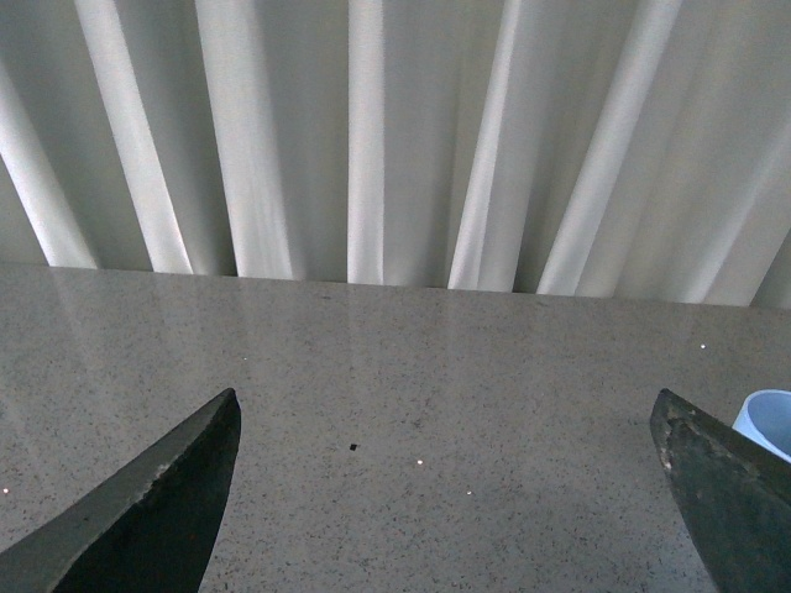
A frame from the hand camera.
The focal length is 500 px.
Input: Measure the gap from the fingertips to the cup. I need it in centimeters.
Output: Approximately 37.3 centimetres
